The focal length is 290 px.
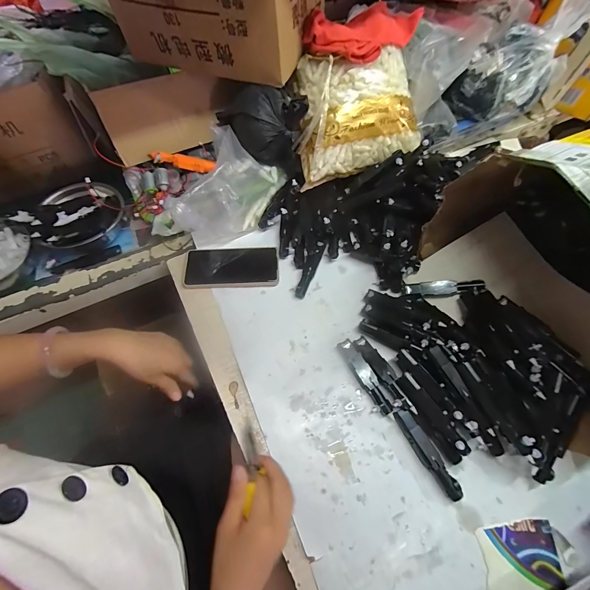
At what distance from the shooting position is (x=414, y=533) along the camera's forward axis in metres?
0.362

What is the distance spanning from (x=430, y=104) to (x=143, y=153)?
538mm

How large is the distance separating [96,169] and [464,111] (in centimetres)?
78.3

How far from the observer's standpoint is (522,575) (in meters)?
0.342

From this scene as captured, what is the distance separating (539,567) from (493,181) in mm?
545

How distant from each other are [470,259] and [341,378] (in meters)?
0.296

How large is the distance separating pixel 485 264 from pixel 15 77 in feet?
2.762

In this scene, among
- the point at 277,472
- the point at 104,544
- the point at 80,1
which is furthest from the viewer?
the point at 80,1

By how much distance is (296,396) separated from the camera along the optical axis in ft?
1.433

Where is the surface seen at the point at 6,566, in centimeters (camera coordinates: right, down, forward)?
(-16.7, 15.7, 17.0)

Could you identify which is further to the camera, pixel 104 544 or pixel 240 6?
pixel 240 6

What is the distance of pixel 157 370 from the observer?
0.402m

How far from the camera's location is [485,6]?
594mm

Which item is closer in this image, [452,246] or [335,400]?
[335,400]

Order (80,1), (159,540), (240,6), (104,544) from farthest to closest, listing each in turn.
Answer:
(80,1) → (240,6) → (159,540) → (104,544)

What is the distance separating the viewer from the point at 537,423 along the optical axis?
1.214 ft

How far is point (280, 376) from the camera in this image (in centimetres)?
45.0

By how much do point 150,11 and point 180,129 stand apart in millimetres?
160

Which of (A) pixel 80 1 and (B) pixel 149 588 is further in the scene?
(A) pixel 80 1

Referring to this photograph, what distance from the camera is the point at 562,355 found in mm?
403

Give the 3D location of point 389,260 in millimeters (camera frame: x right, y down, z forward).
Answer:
(160, -59, 500)

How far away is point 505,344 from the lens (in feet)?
1.323

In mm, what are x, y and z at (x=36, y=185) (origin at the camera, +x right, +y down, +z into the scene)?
(-526, -223, 601)
